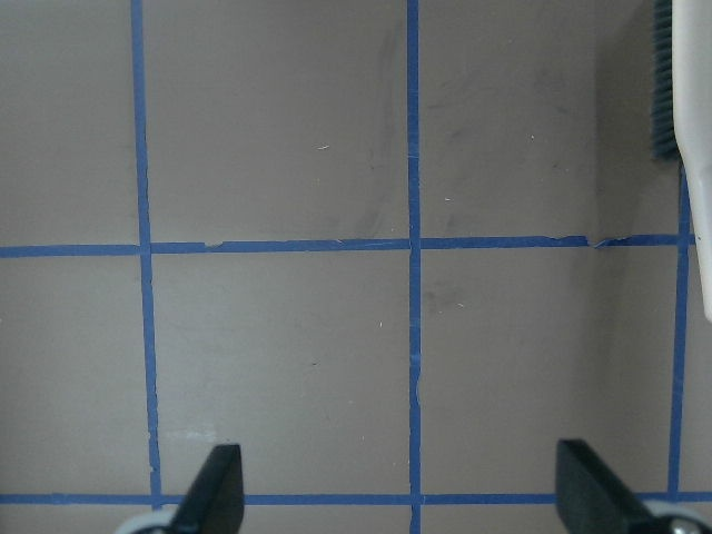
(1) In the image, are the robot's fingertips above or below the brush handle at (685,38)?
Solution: The robot's fingertips appear below the brush handle at (685,38) in the image.
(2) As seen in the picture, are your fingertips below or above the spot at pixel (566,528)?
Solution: In the picture, the fingertips are above the spot at pixel (566,528).
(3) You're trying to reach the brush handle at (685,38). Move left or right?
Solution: Right for the brush handle at (685,38).
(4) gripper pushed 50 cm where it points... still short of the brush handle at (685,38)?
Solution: no
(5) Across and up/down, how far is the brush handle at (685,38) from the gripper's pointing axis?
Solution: The gripper should go 23.5 cm to the right and 20.8 cm up.
